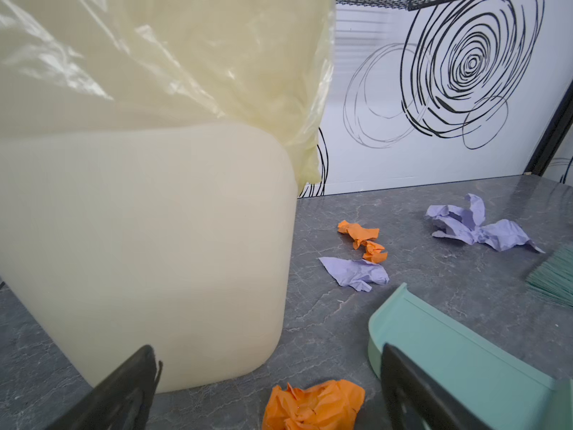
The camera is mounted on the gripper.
<question>What depth does the camera see the surface at column 247, row 111 at?</question>
<answer>around 106 mm</answer>
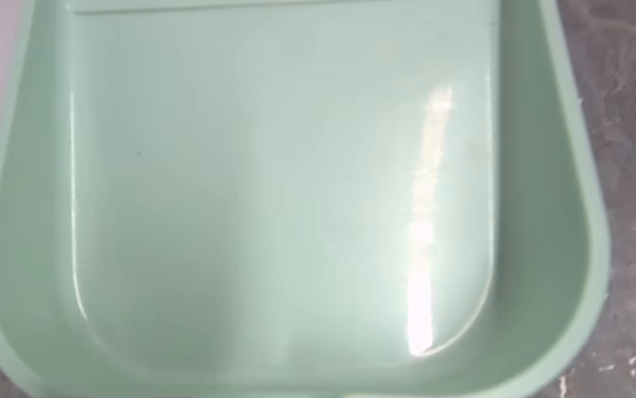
<question>What depth does the camera see the surface at column 427, row 290 at?</question>
<answer>around 116 mm</answer>
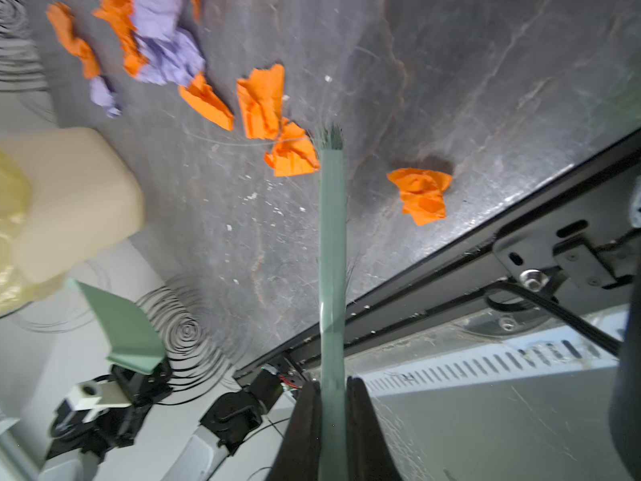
<question>What depth does the camera see the surface at column 576, row 405 at?</question>
<answer>around 208 mm</answer>
